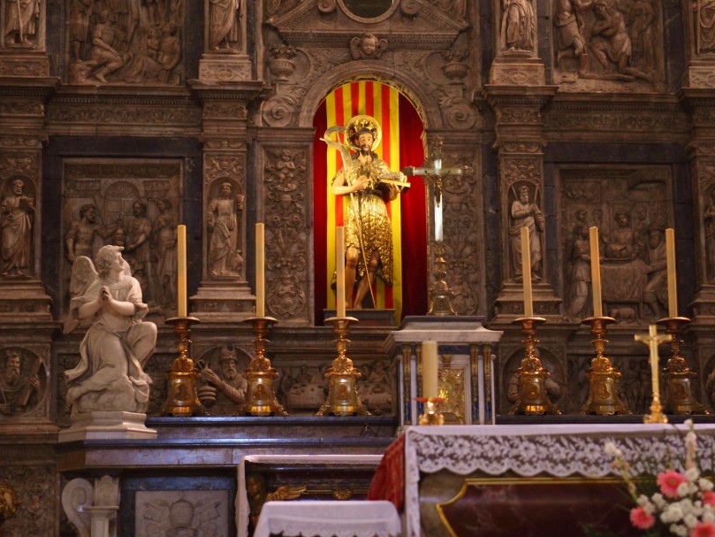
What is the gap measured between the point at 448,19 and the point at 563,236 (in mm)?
2757

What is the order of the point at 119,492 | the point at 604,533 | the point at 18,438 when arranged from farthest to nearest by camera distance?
the point at 18,438
the point at 119,492
the point at 604,533

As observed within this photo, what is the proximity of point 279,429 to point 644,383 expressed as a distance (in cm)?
507

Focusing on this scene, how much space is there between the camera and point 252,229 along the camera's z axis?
15372mm

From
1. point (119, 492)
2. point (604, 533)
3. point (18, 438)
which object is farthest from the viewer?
point (18, 438)

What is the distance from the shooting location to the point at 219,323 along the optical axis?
14785 millimetres

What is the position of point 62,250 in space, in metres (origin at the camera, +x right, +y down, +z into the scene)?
(-3.09, -0.19, 15.24)

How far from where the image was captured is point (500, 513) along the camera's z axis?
8164mm

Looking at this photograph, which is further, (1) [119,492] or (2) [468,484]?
(1) [119,492]

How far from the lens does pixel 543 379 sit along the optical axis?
40.9 feet

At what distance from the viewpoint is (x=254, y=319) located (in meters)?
12.0

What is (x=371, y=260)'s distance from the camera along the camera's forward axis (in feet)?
50.3

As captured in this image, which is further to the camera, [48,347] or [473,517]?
[48,347]

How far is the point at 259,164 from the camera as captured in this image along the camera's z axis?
15.6m

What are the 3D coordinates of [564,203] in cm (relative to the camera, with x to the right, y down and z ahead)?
(228, -71, 1593)

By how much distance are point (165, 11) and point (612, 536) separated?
10.2 metres

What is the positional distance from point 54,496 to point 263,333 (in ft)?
11.9

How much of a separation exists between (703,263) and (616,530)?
306 inches

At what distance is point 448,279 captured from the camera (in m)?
15.4

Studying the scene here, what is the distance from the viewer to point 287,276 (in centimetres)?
1545

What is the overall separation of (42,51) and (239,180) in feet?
8.14

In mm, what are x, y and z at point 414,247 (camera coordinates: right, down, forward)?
(635, -234, 15990)

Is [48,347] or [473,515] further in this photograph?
[48,347]
